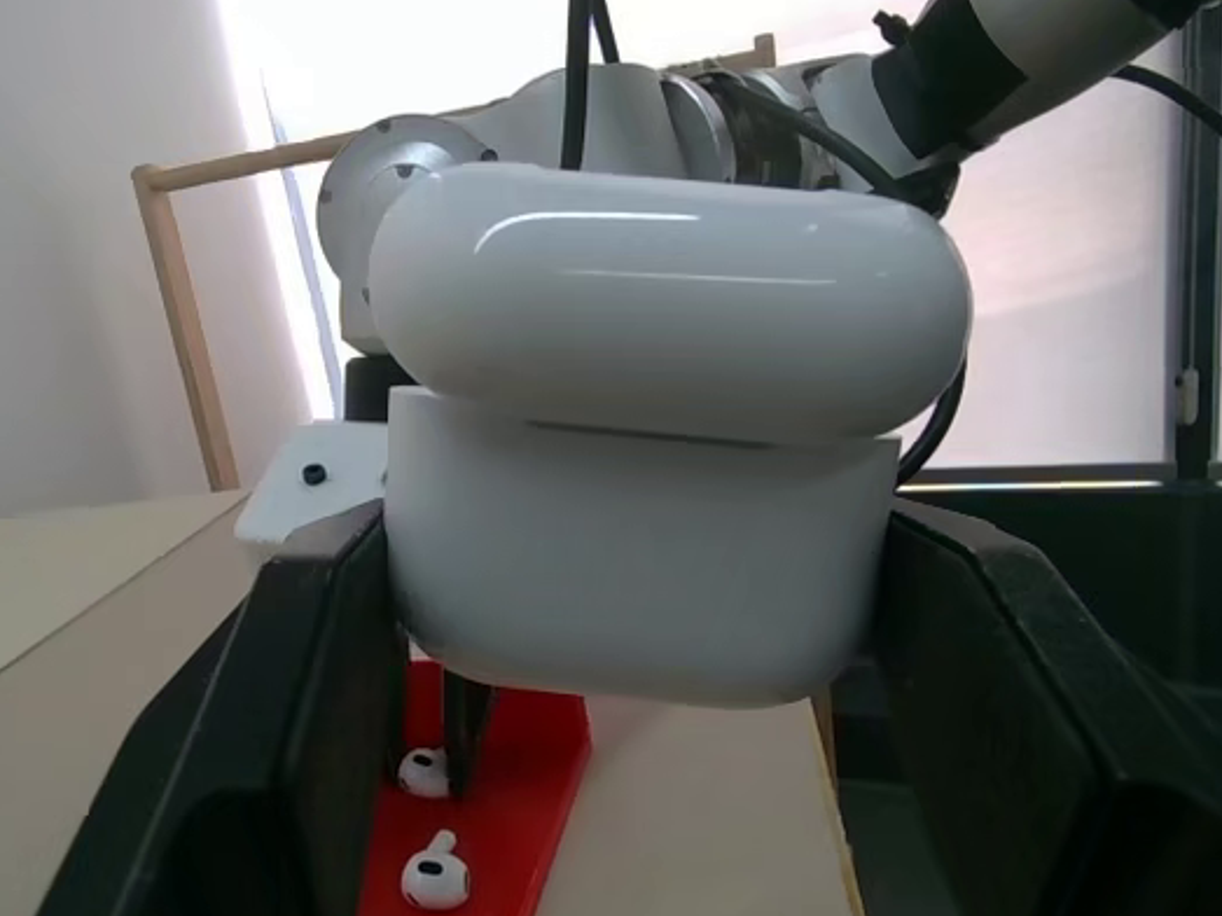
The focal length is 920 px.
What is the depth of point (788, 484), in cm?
8.3
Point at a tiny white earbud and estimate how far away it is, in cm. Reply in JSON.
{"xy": [435, 877], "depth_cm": 23.9}
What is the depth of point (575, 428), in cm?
8.4
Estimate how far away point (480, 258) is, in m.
0.074
